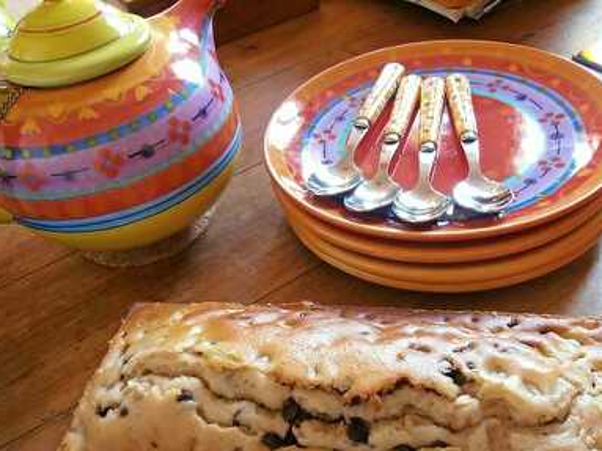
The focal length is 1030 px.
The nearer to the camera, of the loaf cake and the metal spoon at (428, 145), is the loaf cake.
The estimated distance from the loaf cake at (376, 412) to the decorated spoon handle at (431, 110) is 9.0 inches.
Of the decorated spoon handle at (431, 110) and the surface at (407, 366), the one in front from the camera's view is the surface at (407, 366).
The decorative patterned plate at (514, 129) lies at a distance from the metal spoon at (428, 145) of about 2.4 inches.
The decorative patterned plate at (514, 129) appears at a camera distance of 24.3 inches.
